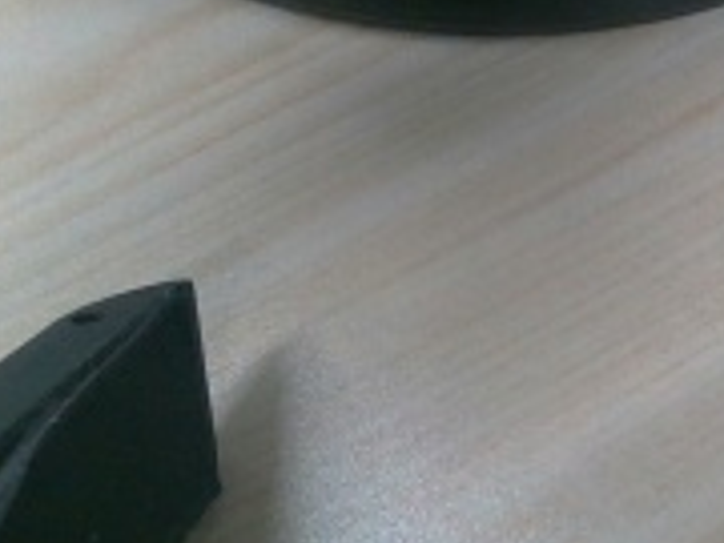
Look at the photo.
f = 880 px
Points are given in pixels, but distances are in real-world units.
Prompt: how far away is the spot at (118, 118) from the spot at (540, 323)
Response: It's about 7.0cm.

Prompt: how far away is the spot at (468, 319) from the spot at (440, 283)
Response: It's about 0.7cm.

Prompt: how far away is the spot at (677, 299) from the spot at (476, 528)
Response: It's about 3.9cm.

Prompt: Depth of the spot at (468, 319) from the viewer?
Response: Depth: 11.3cm.

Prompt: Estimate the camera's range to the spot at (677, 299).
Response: Somewhere near 10.9cm.

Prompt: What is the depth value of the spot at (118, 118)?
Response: Roughly 13.7cm from the viewpoint.

